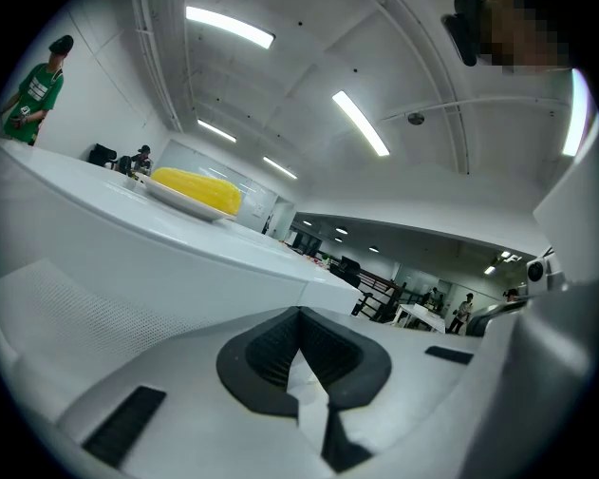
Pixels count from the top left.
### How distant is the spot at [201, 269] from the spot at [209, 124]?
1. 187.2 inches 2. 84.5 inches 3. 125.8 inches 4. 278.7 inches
1. 187.2 inches

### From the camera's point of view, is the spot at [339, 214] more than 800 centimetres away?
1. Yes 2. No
2. No

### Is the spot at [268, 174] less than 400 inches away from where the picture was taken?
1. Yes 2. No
1. Yes

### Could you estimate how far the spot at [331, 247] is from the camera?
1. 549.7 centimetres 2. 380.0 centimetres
1. 549.7 centimetres

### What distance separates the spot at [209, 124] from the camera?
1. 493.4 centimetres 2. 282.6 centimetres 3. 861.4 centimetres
2. 282.6 centimetres

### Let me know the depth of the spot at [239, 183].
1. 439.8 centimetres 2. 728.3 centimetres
1. 439.8 centimetres

